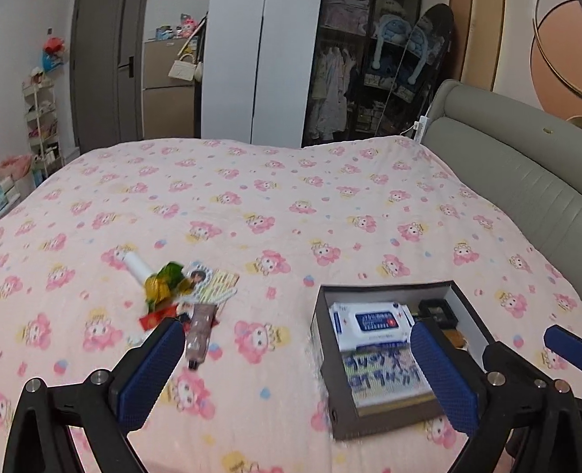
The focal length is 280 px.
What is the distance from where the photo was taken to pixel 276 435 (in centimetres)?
31.9

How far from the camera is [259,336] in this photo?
0.456 meters

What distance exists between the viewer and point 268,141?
1990 mm

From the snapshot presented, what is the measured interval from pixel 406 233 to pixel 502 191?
0.500 metres

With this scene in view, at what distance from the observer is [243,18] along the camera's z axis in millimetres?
1427

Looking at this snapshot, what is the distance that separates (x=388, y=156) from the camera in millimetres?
1179

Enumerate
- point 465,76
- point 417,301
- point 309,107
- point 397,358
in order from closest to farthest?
point 397,358 → point 417,301 → point 465,76 → point 309,107

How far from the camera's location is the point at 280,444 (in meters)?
0.309

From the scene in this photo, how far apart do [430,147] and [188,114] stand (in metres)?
1.682

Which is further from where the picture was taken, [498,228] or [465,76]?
[465,76]

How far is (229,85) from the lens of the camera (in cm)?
170.8

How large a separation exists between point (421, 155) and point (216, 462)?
1410 mm

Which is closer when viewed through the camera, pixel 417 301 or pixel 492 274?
pixel 417 301

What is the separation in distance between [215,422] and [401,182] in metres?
0.996

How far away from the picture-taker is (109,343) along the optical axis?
14.88 inches

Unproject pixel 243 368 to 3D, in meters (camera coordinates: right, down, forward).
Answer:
(-0.078, 0.213, 0.403)

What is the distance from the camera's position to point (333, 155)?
124.2 centimetres

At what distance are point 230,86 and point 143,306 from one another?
1737 millimetres

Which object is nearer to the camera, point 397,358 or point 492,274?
point 397,358

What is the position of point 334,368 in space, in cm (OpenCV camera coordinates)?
(6.0, 18.5, 35.0)

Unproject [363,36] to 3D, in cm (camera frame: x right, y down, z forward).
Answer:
(53.6, -151.2, 161.8)

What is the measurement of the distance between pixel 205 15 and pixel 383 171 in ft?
5.817

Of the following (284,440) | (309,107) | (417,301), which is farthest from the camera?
(309,107)
